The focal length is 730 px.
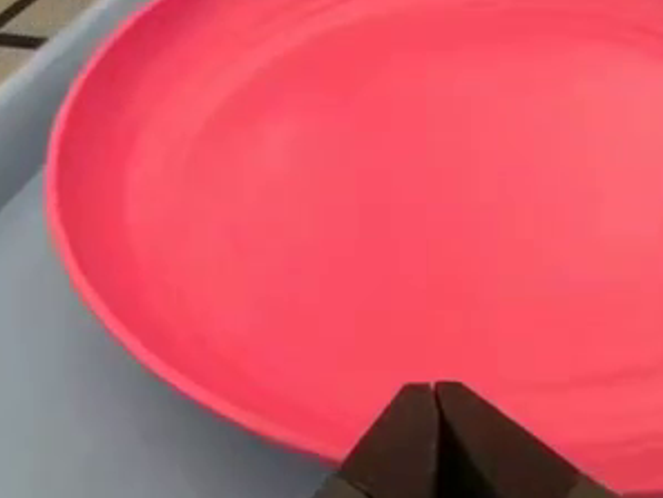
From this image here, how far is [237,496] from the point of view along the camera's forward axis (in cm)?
15.3

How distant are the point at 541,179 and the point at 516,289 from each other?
0.138 feet

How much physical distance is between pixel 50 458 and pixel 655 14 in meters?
0.229

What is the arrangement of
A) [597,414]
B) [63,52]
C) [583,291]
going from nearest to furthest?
[597,414] → [583,291] → [63,52]

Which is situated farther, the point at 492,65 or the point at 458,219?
the point at 492,65

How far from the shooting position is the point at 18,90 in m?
0.252

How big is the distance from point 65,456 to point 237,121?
0.371ft

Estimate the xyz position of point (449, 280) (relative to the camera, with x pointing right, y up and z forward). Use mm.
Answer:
(30, -8, 184)

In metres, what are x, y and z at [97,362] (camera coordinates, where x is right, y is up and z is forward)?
(-0.060, -0.029, 0.187)

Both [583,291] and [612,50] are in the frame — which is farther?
[612,50]

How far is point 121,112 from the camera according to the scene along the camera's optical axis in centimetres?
21.2

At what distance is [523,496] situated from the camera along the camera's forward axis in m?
0.067

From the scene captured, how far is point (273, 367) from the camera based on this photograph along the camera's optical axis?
0.547 ft

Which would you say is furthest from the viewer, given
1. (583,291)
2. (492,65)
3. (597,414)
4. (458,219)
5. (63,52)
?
(63,52)

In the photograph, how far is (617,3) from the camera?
9.82 inches

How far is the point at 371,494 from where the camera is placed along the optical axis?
0.068m

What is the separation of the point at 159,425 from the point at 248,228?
2.40 inches

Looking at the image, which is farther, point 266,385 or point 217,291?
point 217,291

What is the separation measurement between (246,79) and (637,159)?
12.4 cm

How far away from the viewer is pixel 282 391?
16.0 cm

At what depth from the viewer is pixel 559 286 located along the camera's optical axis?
17.7cm

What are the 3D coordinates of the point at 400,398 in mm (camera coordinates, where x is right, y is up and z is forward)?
(9, -20, 97)

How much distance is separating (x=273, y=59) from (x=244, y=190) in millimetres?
57
